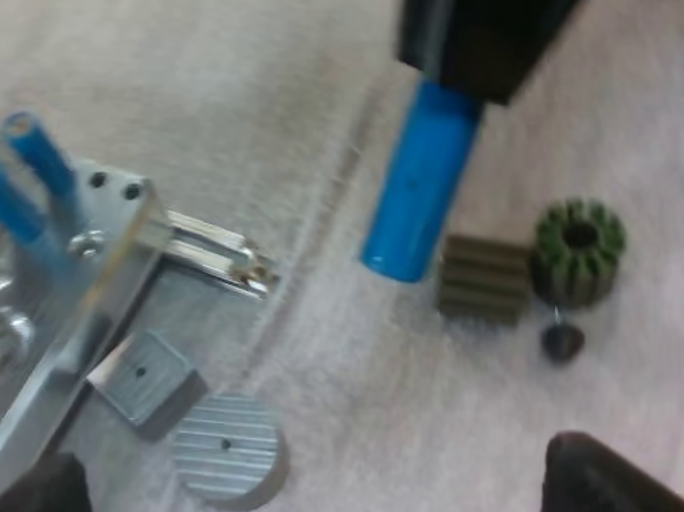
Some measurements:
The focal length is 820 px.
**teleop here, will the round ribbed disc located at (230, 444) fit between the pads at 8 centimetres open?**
Yep

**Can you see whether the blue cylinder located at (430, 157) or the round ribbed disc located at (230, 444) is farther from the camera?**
The round ribbed disc

